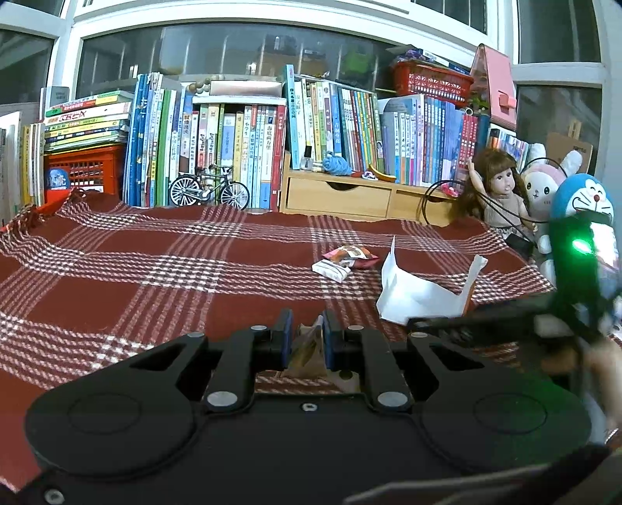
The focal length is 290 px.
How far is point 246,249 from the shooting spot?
1.321ft

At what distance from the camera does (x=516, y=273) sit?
42.6cm

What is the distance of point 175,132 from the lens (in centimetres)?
55.2

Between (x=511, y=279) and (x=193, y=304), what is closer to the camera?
(x=193, y=304)

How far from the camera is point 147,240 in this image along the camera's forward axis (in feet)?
1.27

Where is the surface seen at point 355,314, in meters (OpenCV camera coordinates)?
(0.048, 0.073, 0.294)

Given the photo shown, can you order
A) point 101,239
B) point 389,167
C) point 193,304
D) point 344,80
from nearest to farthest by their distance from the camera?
point 193,304, point 101,239, point 389,167, point 344,80

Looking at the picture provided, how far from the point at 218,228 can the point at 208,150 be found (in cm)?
22.9

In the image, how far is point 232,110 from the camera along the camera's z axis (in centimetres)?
57.6

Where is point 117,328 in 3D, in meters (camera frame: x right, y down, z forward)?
(-0.173, 0.076, 0.212)

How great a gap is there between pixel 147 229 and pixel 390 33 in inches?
31.96

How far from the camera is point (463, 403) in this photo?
0.172ft

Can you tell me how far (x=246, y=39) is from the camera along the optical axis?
712 mm

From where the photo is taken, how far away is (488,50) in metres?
0.58

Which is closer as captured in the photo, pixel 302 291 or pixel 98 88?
pixel 302 291

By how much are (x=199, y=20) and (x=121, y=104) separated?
14.80 inches

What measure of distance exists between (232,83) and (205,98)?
0.07 meters

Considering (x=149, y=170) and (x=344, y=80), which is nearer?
(x=149, y=170)

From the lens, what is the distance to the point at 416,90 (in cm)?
63.0

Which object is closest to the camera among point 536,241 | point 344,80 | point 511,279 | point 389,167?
point 511,279

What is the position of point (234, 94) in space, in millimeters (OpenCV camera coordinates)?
(-163, -329, 560)

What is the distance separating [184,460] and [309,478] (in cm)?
2.3

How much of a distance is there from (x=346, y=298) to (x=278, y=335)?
22.8 cm
